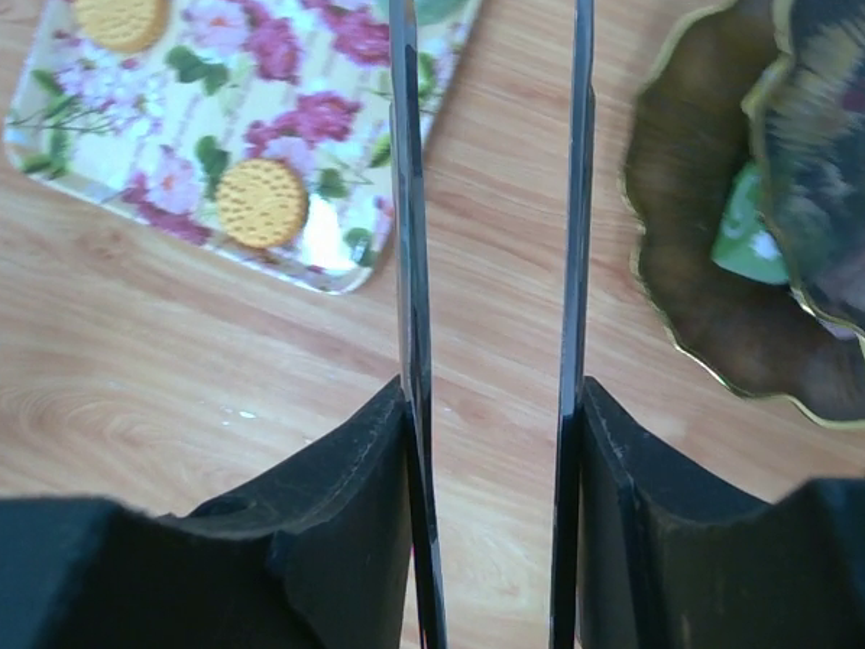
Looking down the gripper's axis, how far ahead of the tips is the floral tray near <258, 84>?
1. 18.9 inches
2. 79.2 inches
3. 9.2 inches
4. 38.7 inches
3. 9.2 inches
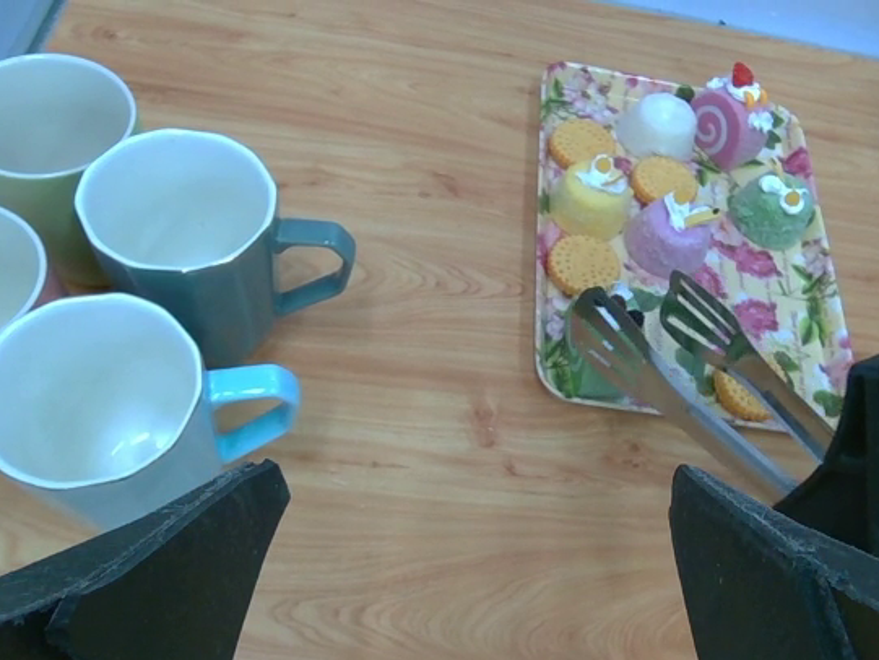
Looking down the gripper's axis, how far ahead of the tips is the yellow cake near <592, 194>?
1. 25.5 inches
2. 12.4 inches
2. 12.4 inches
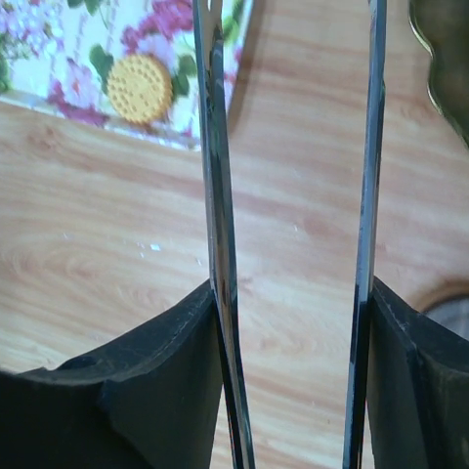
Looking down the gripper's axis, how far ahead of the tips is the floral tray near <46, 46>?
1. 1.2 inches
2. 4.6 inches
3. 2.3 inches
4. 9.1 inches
4. 9.1 inches
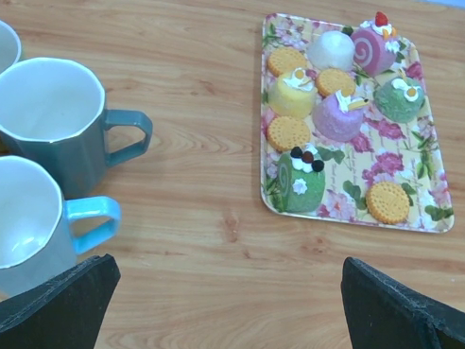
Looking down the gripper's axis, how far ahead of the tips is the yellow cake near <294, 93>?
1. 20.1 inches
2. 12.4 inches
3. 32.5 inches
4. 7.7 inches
2. 12.4 inches
